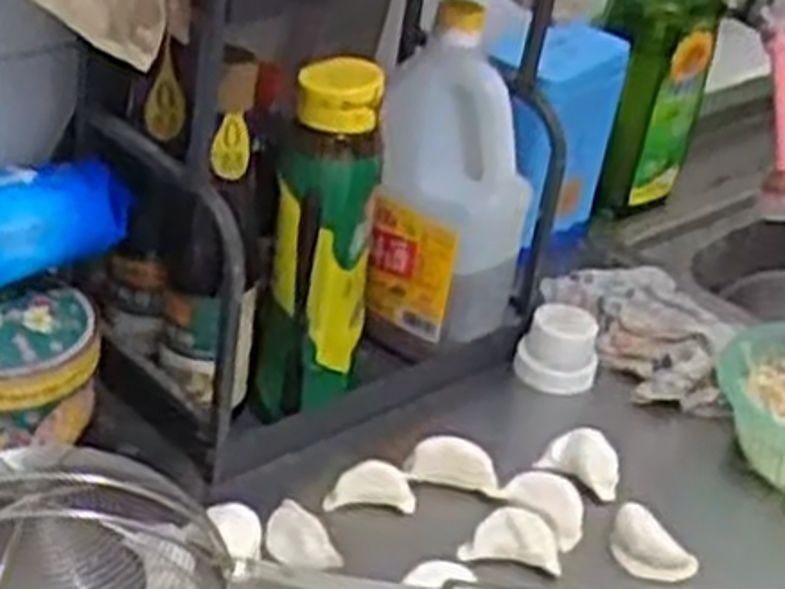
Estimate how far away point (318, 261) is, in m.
0.886
